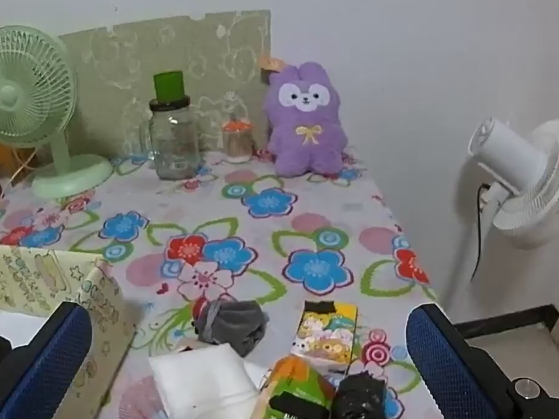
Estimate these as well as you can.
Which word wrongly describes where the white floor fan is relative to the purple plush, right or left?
Left.
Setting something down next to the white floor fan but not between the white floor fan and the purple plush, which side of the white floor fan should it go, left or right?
Right.
